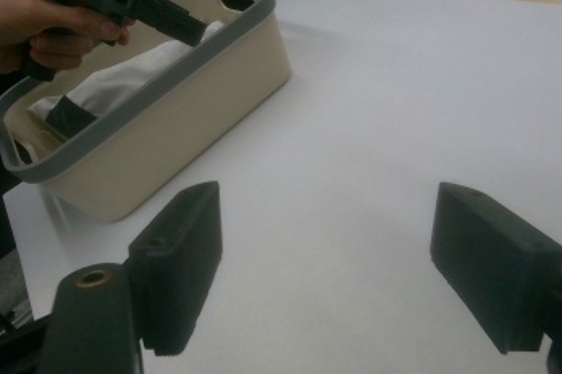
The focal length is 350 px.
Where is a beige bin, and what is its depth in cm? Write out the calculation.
Position in the image: (105, 168)
Edges: (25, 179), (275, 18)
Apparent size = √((275 - 25)² + (179 - 18)²) = 297 px
Real size ≈ 24.1 cm
Distance from the camera = focal length × real size / apparent size = 350 × 24.1 / 297 = 28.4 cm
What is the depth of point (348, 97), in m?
0.325
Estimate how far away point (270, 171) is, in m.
0.297
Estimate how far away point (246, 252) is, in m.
0.253
